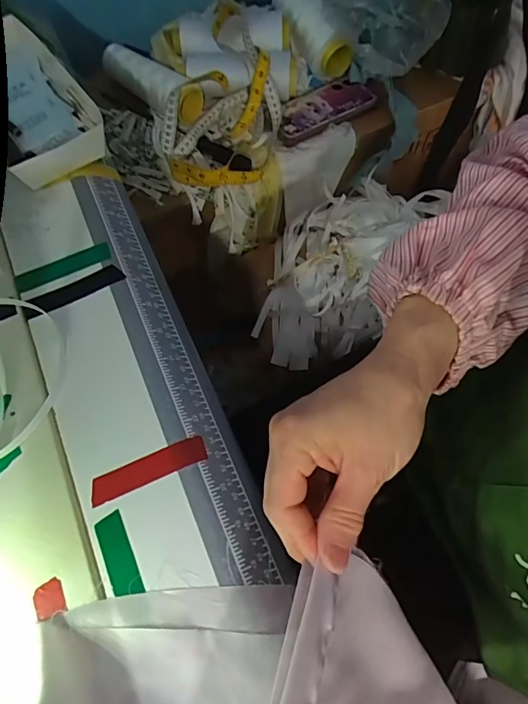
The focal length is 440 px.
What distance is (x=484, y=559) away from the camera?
1.135ft

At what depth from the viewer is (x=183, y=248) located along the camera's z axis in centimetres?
70.8

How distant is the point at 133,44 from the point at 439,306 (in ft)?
2.63

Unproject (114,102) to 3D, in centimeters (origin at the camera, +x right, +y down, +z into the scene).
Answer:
(-23.3, -38.9, 69.4)

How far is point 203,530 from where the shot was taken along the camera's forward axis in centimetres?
27.4

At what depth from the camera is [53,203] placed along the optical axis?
0.39m

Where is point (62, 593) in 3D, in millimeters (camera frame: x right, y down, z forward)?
(-119, 143, 263)

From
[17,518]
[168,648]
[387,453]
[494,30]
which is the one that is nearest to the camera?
[387,453]

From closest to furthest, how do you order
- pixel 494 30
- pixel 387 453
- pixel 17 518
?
pixel 387 453, pixel 17 518, pixel 494 30

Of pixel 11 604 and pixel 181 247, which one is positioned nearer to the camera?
pixel 11 604

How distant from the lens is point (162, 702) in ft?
0.78

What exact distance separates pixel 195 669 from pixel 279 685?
65 millimetres

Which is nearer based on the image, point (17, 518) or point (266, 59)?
point (17, 518)

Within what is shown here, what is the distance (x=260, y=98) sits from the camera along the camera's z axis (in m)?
0.63

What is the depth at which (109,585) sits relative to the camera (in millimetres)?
264

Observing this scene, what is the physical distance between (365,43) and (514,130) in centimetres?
46.9

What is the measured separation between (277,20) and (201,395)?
2.121 feet

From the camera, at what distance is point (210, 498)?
283 mm

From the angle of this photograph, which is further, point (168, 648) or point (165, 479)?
point (165, 479)

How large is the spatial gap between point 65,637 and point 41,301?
0.23 metres

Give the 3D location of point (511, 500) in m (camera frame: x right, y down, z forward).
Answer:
(0.166, 0.099, 0.298)

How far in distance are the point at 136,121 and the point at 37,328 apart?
0.47 meters

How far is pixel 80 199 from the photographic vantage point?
388 millimetres
